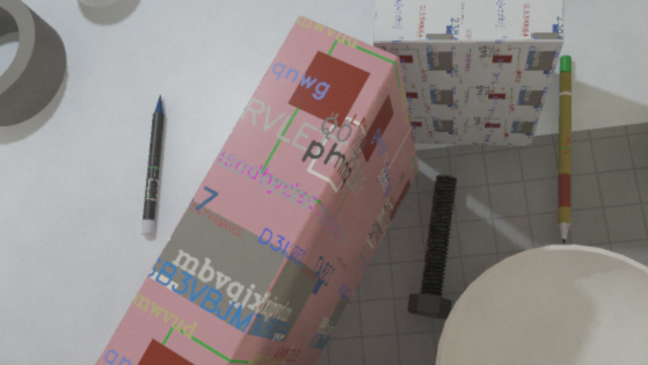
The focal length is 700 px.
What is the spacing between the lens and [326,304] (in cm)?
43.7

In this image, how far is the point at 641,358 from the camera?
17.79 inches

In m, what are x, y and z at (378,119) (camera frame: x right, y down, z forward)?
(0.027, -0.032, 0.353)

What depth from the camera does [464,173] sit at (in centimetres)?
51.2

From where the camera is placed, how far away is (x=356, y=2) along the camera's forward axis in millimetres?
564

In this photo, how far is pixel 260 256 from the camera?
320 millimetres

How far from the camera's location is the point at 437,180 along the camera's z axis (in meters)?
0.497

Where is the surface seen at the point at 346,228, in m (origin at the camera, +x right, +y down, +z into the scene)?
(0.012, 0.026, 0.395)

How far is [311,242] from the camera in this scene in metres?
0.343

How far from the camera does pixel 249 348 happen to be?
329 mm

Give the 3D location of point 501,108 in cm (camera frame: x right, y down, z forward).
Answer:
(11.1, -4.7, 44.2)

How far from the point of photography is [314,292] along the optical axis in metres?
0.396
